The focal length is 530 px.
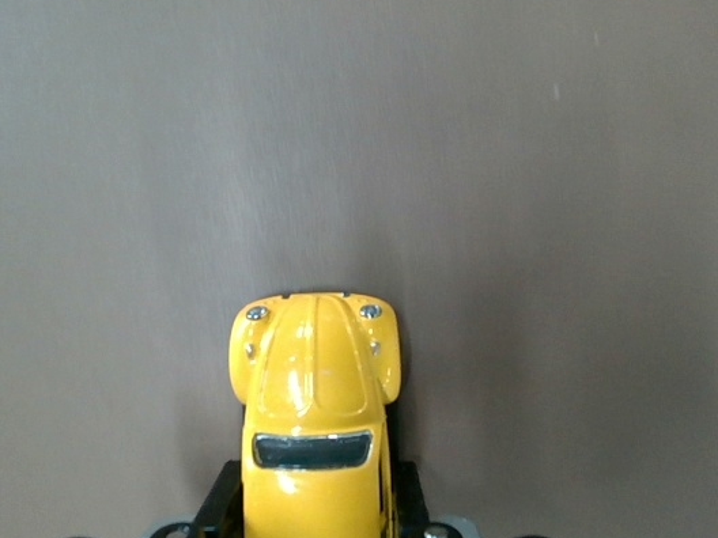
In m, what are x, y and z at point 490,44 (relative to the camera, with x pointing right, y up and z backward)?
(0.038, 0.065, -0.154)

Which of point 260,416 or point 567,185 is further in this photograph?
point 567,185

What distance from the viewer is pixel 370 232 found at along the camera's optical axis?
15.6 centimetres

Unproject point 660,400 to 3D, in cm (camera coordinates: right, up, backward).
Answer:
(8.8, -3.8, -15.3)

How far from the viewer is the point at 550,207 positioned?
0.15m

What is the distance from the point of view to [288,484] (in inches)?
4.95

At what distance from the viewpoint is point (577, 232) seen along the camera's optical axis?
15.3 centimetres

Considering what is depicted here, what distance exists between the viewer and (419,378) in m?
0.16

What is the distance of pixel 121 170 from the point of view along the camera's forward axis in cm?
15.9

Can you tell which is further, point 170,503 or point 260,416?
point 170,503

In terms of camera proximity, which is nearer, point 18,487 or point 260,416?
point 260,416

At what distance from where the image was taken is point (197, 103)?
158 mm

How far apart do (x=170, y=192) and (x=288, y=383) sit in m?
0.07

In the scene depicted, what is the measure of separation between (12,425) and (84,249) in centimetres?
6.1

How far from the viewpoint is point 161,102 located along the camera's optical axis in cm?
15.8

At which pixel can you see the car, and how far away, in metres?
[316,406], 0.130 metres

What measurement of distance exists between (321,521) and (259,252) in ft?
0.25

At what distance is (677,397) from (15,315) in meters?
0.20
